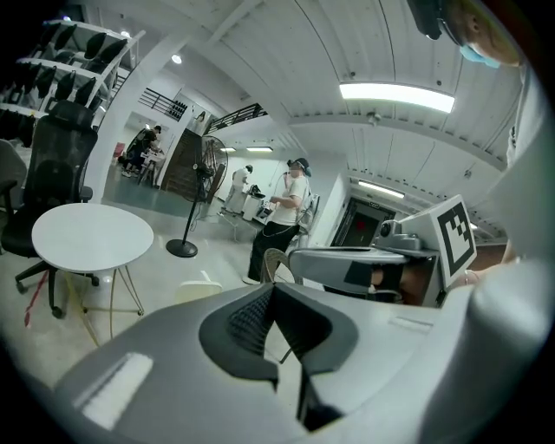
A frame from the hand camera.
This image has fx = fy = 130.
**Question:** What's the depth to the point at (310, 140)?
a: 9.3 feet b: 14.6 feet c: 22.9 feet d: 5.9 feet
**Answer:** a

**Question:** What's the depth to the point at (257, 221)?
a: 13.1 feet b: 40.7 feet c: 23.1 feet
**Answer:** a

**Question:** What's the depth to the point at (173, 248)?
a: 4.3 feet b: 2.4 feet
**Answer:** a

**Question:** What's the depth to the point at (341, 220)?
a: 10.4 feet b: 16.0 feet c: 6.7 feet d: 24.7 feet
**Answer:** b

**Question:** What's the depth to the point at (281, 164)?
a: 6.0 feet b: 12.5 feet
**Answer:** b

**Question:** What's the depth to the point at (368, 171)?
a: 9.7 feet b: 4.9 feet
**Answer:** a

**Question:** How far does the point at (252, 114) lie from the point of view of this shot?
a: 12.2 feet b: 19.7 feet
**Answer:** a

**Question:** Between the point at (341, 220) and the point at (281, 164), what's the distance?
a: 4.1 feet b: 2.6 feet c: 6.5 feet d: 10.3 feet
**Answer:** d

